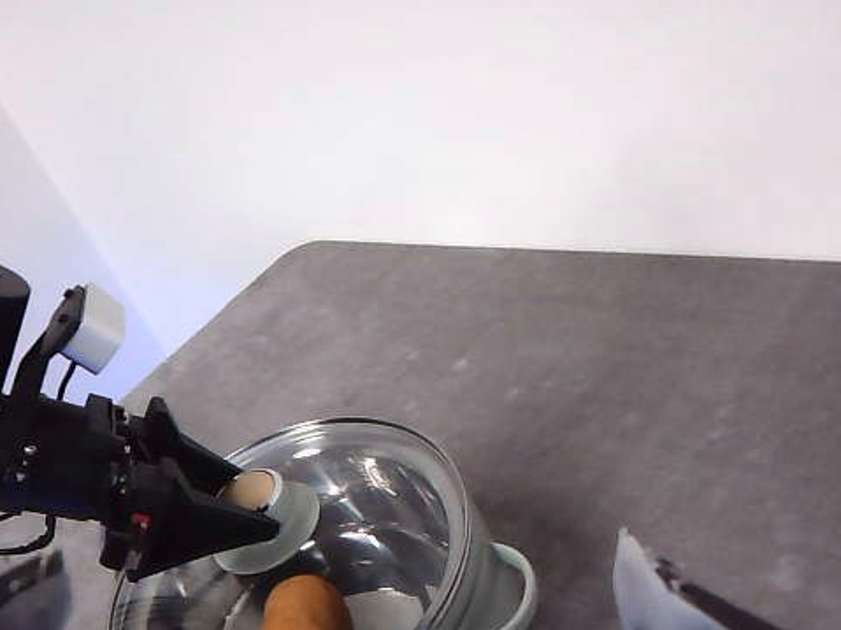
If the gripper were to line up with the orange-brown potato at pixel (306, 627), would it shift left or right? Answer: Left
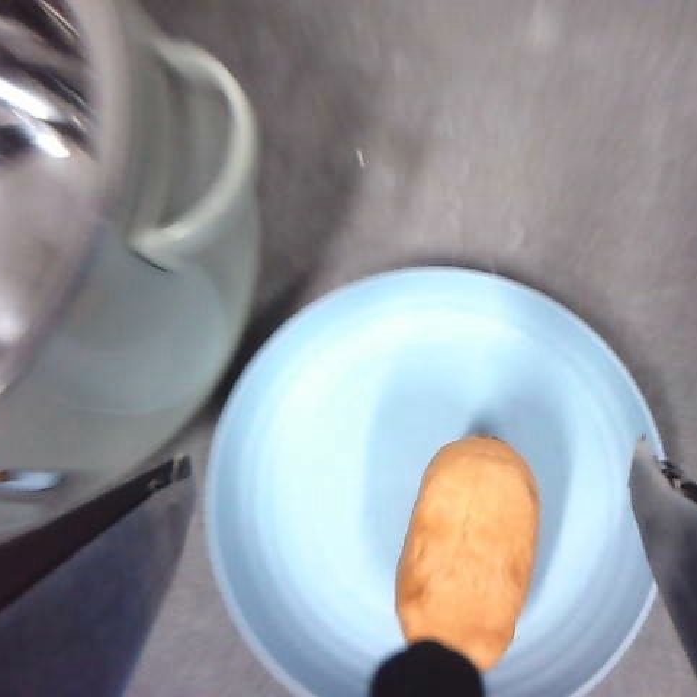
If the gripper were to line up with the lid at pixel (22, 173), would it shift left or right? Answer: Left
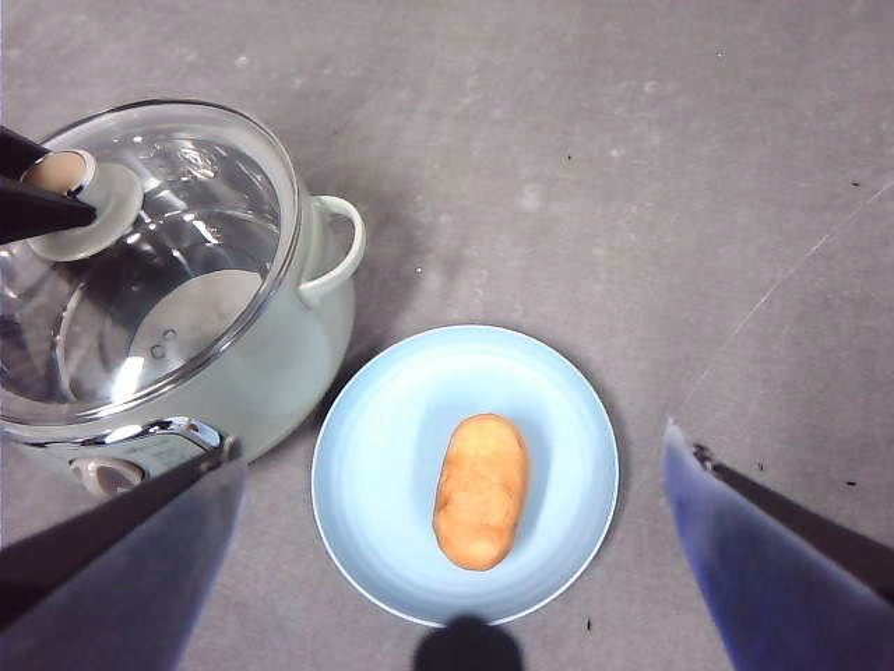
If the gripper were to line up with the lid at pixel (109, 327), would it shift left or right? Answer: Left
